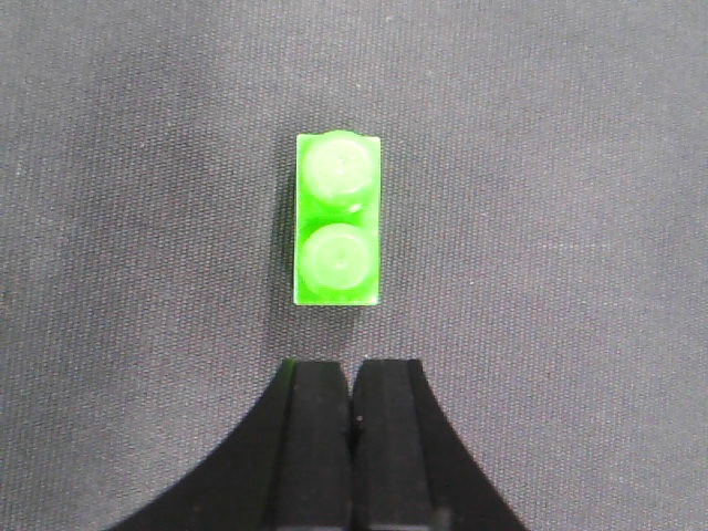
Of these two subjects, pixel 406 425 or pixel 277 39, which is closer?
pixel 406 425

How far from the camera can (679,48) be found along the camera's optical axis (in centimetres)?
23.3

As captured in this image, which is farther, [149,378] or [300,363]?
[149,378]

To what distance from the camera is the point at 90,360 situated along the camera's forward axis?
22.0 centimetres

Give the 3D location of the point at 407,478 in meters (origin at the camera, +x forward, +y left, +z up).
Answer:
(0.073, -0.009, -0.031)

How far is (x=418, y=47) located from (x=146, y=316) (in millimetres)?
158

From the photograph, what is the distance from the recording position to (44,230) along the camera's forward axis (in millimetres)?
217

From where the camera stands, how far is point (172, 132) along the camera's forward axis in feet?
0.741

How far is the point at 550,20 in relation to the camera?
0.752 feet

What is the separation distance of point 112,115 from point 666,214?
0.774ft

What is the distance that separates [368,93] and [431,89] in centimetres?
2.6

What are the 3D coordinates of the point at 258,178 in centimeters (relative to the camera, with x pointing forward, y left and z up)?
(22.6, 3.4, 2.6)

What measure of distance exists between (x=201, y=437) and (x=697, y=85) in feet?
0.832

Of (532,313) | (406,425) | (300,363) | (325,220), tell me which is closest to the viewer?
(406,425)

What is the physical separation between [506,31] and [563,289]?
0.111 metres

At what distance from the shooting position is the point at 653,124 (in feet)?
0.755

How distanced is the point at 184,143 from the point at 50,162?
2.06 inches

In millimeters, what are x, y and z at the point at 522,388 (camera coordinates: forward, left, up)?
(231, -76, -62)

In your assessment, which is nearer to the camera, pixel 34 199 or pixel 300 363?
pixel 300 363

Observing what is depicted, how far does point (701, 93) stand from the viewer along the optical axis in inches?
9.19

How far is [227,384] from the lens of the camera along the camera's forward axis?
22.3 cm

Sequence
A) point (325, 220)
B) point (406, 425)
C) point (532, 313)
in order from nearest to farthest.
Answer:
1. point (406, 425)
2. point (325, 220)
3. point (532, 313)

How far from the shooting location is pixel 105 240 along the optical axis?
22.3cm
